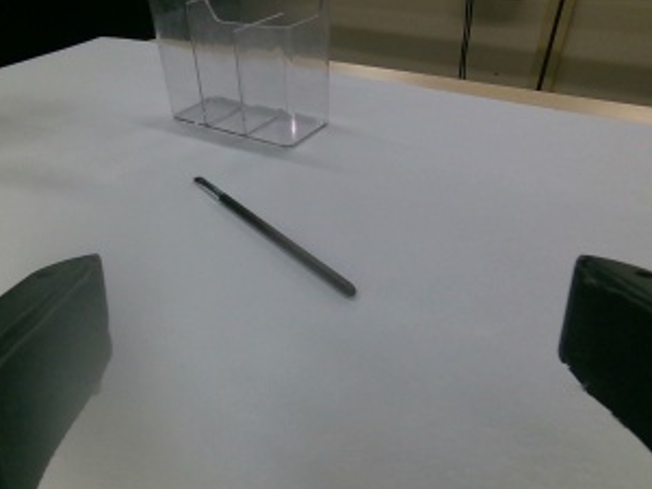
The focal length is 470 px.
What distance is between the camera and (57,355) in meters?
0.069

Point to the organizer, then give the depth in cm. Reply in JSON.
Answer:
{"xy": [245, 63], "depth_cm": 32.0}

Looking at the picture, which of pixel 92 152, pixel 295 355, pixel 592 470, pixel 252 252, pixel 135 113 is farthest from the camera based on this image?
pixel 135 113

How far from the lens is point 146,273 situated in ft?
0.772

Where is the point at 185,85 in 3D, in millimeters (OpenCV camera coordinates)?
(-112, -126, 364)

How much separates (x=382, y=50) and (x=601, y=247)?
4.740 feet

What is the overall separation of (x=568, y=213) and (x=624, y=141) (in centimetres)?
11.7

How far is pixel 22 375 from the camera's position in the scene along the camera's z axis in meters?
0.061

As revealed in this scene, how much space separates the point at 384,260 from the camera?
0.243 meters

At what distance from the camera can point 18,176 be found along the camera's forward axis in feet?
1.044

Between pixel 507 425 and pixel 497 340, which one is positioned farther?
pixel 497 340

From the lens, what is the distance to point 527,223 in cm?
26.9

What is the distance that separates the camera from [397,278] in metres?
0.233

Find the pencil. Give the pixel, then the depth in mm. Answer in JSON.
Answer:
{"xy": [274, 236], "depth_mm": 256}

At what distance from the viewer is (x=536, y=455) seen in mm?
162

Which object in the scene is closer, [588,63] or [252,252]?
[252,252]

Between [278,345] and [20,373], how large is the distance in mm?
143

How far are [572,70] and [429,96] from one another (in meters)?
1.153

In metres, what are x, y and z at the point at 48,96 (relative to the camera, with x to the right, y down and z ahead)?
(-0.278, -0.149, 0.448)
